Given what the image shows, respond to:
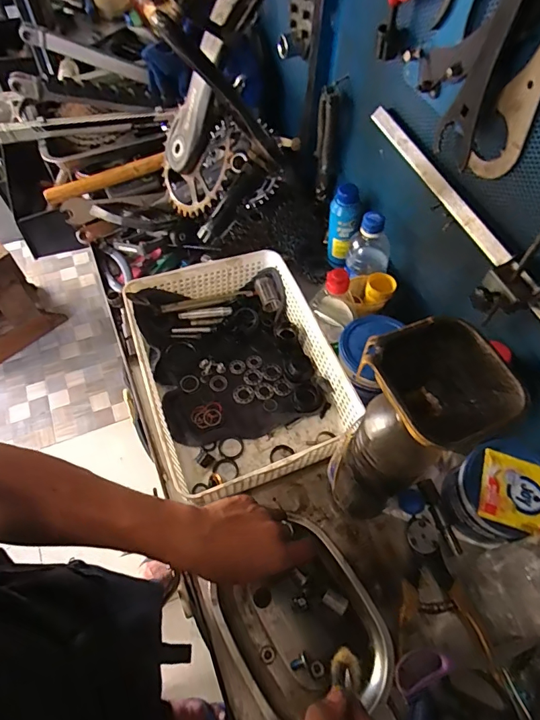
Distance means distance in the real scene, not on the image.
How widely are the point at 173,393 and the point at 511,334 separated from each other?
43.0 cm

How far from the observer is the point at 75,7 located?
123.8 centimetres

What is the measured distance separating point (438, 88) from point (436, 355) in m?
0.30

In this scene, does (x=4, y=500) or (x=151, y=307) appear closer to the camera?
(x=4, y=500)

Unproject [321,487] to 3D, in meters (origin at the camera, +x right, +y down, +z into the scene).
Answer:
(0.068, 0.169, 0.582)

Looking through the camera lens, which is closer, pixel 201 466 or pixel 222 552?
pixel 222 552

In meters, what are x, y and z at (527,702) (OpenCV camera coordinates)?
(0.271, 0.361, 0.461)

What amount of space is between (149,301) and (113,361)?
1.07m

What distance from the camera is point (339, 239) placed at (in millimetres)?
707

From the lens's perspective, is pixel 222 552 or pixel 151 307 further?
pixel 151 307

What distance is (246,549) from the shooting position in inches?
16.79

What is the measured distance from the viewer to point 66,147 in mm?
812

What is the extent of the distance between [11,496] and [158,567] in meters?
0.98

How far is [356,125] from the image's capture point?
63.7 cm

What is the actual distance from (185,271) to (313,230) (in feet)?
0.84

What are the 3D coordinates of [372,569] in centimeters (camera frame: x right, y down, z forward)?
(12.5, 25.5, 53.4)

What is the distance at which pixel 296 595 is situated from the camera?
50.9 cm

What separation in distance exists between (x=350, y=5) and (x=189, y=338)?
503 mm

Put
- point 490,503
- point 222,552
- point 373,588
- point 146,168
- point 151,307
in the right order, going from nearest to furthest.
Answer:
point 222,552
point 490,503
point 373,588
point 151,307
point 146,168

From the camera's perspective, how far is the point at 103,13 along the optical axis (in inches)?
50.26

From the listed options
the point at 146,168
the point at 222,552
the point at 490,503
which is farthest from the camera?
the point at 146,168

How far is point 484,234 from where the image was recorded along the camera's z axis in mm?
457

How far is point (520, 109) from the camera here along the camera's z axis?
0.40m
